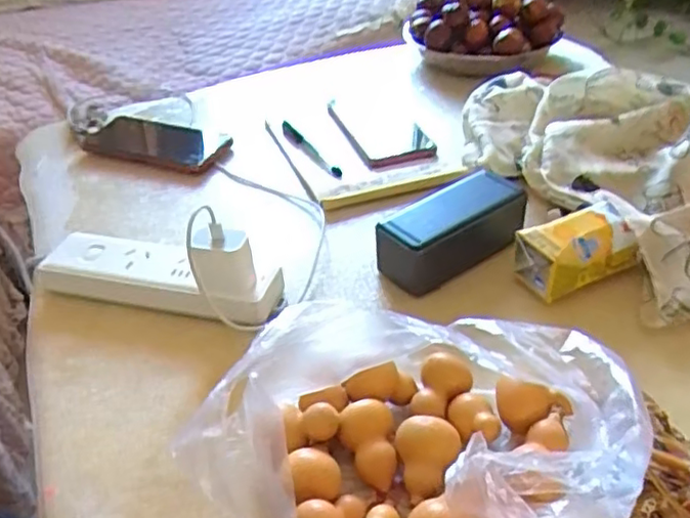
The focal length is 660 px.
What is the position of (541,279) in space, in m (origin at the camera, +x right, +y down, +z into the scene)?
(0.152, 0.016, 0.512)

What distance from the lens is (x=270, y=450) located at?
1.191ft

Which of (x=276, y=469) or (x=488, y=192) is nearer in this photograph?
(x=276, y=469)

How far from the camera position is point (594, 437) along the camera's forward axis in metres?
0.331

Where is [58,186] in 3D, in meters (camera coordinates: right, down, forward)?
(-0.308, -0.078, 0.710)

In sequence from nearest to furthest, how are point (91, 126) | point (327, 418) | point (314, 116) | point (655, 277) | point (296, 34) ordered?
point (327, 418)
point (655, 277)
point (91, 126)
point (314, 116)
point (296, 34)

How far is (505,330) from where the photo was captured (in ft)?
1.220

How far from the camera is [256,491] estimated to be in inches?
13.31

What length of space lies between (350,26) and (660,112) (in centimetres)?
86.9

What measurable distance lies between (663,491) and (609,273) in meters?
0.190

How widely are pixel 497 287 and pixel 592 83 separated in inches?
10.82

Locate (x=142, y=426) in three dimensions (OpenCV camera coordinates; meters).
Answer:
(-0.136, 0.113, 0.444)

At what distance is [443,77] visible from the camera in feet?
3.040

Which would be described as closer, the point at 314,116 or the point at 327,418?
the point at 327,418

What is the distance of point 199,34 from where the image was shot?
4.583 feet

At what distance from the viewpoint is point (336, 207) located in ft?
2.093

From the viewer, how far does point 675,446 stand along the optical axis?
39.4cm

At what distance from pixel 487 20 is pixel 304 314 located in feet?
2.209

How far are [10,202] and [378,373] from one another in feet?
3.038

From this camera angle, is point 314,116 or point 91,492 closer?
point 91,492

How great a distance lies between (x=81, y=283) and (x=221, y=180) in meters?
0.203

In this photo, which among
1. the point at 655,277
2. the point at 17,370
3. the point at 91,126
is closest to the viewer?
the point at 655,277

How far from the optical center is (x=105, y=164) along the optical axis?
0.735 m
